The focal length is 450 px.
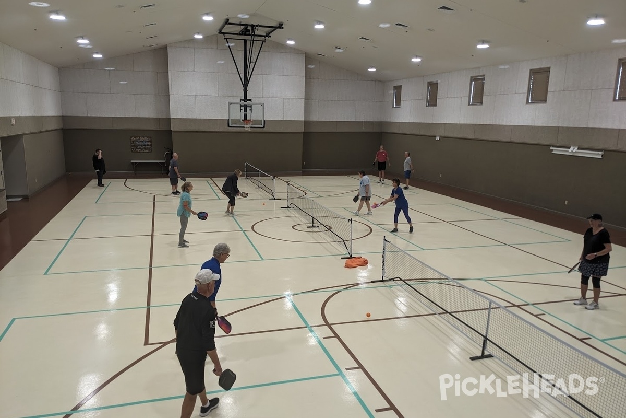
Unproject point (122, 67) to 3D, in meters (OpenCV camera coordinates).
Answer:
(-11.07, -8.24, 26.09)

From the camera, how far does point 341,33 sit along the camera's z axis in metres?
21.1

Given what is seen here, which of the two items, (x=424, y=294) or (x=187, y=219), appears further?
(x=187, y=219)

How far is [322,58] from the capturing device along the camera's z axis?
94.1ft

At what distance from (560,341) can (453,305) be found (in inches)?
125

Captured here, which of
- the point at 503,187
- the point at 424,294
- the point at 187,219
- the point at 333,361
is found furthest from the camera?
the point at 503,187

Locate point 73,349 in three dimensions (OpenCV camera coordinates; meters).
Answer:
(-3.76, 2.20, 7.05)

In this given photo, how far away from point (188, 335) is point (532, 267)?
955 cm

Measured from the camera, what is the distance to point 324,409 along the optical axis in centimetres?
571

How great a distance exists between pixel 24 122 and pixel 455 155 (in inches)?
803

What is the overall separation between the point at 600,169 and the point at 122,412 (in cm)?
1677

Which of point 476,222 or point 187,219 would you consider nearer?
point 187,219

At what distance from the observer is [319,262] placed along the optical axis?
1148cm

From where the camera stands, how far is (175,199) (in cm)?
1967

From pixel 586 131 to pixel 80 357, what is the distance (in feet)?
56.6

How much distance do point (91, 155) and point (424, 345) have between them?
25.1 meters

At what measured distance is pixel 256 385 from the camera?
6180 mm

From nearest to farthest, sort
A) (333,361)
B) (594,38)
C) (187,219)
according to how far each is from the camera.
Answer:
(333,361)
(187,219)
(594,38)

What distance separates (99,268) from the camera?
426 inches

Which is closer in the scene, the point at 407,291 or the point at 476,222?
the point at 407,291

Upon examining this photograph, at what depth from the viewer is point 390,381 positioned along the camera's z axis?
636 centimetres

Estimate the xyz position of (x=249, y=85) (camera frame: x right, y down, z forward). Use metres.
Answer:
(-3.86, -7.51, 27.28)

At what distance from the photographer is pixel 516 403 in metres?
5.93
